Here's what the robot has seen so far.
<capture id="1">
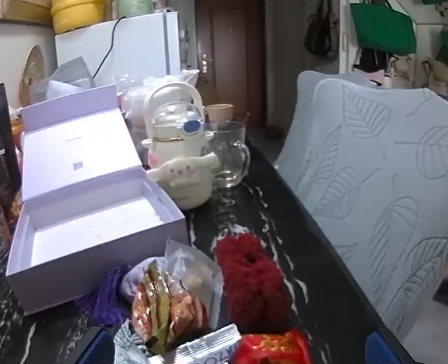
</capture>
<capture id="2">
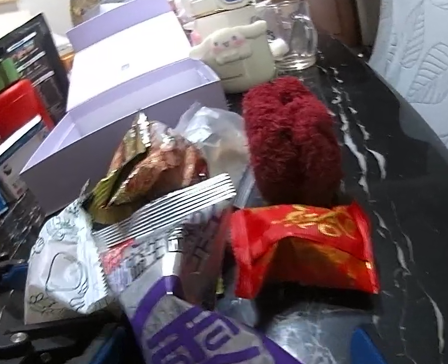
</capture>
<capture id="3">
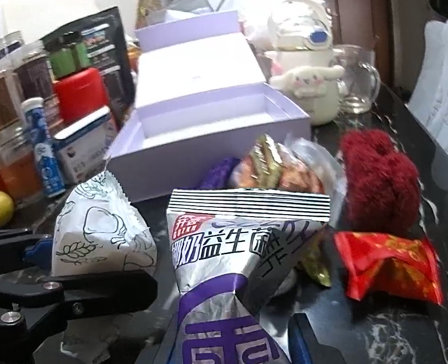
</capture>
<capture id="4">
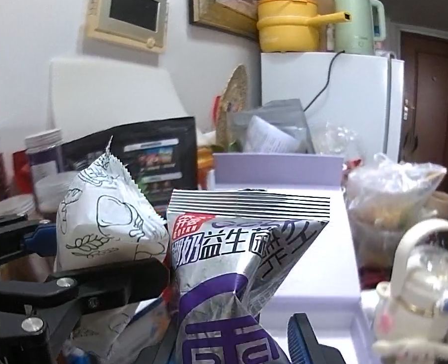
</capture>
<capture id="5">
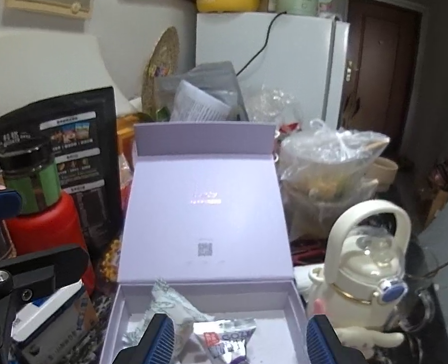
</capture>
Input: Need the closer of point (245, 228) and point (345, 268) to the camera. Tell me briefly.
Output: Pretty sure it's point (345, 268).
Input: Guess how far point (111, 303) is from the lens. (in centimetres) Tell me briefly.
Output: Approximately 38.7 cm.
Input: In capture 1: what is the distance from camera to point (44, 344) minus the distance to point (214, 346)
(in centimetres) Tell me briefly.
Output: Point (44, 344) is farther by 6.0 cm.
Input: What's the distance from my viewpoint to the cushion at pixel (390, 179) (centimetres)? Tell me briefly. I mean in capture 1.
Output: It's about 43.0 cm away.
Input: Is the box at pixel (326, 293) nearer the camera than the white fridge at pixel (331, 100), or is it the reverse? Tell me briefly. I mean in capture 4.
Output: The closer one is the box.
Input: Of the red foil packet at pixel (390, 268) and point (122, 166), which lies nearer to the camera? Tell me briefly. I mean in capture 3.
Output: The red foil packet at pixel (390, 268).
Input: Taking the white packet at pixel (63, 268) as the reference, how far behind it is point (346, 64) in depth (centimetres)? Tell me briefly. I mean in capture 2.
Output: Roughly 31.4 cm.
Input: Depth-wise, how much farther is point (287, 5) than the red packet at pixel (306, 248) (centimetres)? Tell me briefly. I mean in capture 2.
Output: by 25.9 cm
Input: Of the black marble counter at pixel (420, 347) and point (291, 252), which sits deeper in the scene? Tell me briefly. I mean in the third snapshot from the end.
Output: I think the black marble counter at pixel (420, 347).
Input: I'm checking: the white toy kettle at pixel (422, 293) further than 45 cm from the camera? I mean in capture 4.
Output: No
